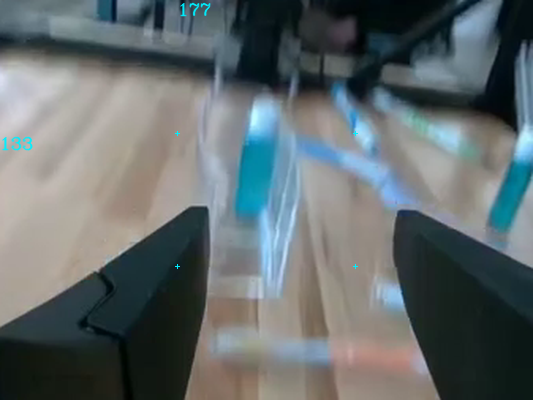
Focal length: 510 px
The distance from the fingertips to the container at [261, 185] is 12.1 inches.
